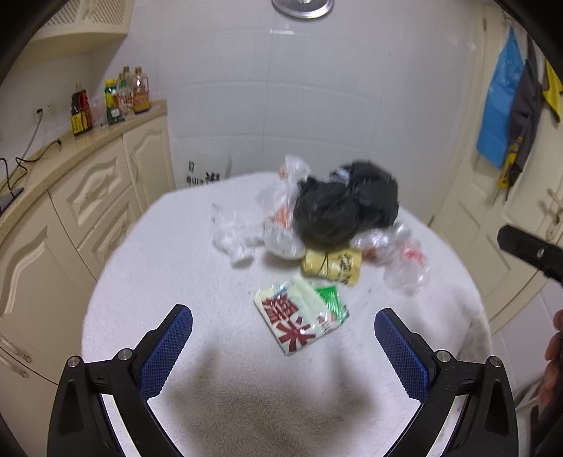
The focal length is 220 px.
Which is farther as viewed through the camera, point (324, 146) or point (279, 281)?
point (324, 146)

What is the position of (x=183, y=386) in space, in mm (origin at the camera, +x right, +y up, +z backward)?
(-96, -148, -161)

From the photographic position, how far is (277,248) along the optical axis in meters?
0.287

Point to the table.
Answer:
[158, 266]

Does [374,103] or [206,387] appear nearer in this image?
[206,387]

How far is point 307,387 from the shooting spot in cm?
17.7

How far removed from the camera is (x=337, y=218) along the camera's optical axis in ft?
0.865

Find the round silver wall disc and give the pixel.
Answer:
[302, 8]

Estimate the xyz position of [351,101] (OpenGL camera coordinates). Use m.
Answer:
(0.328, 0.624, -0.815)

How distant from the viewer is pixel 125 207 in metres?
0.588

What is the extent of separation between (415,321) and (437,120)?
1.044 metres

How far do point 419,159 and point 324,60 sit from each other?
26.35 inches

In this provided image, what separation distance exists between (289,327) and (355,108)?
38.82 inches

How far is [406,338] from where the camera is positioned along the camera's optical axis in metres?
0.073

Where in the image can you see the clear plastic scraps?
[232, 235]

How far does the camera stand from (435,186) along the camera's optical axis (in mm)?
951

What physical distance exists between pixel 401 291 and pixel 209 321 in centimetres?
26.3

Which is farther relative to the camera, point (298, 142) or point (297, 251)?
point (298, 142)

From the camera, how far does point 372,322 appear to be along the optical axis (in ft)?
0.778

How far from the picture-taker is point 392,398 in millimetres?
160
